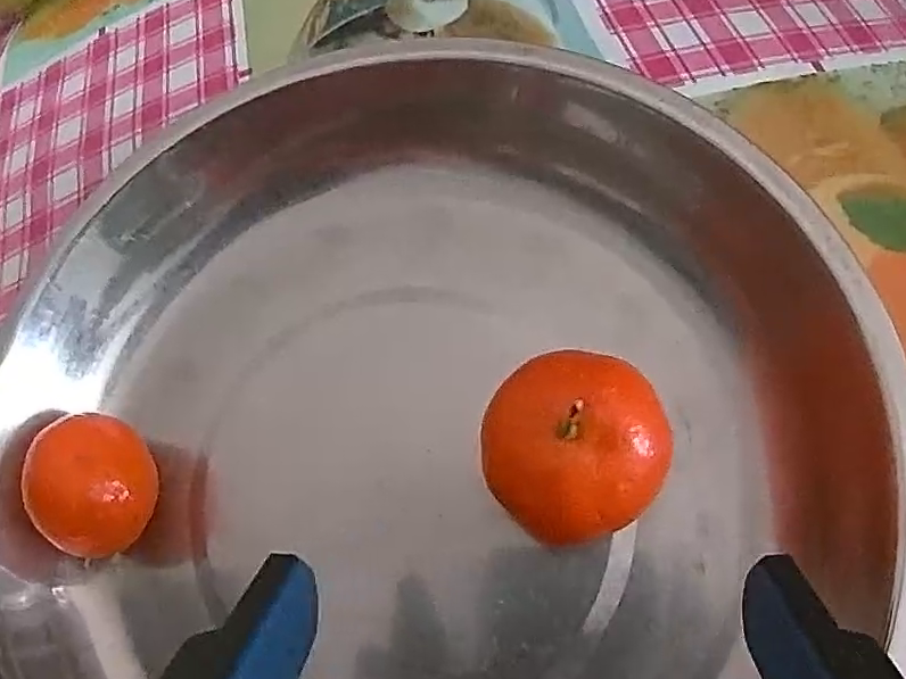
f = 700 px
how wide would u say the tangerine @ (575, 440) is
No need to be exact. I'd say 4 cm.
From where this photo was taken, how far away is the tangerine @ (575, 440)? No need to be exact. 13 cm or so.
